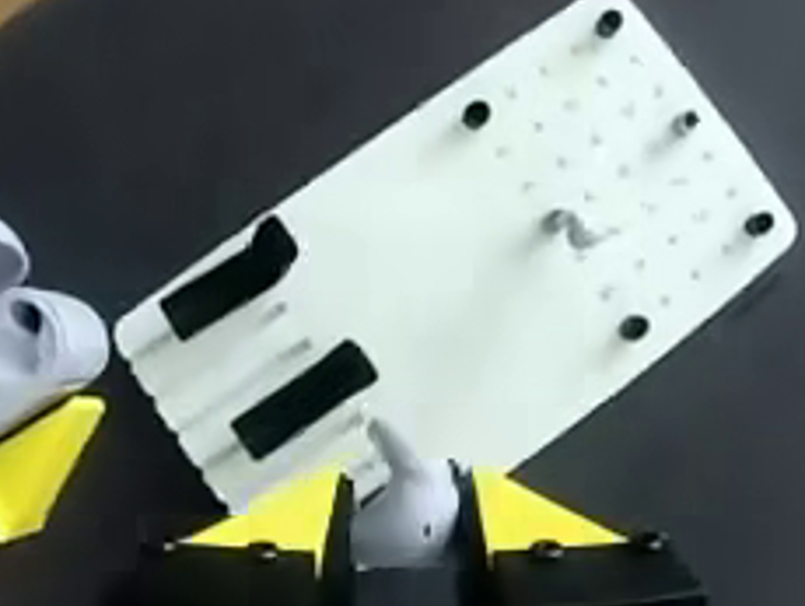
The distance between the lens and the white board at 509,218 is 0.332m.
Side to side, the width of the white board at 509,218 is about 0.157m.
